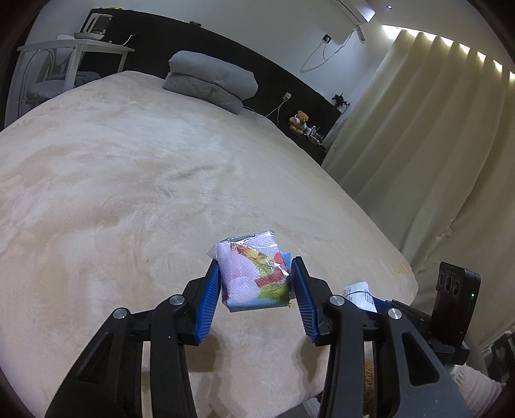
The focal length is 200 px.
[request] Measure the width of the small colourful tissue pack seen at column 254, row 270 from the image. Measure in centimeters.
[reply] 4.1 cm
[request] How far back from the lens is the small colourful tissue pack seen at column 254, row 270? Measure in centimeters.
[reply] 11.2 cm
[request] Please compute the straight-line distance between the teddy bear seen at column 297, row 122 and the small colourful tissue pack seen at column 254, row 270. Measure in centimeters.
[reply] 214.3 cm
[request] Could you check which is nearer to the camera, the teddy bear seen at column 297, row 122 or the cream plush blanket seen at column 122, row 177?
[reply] The cream plush blanket
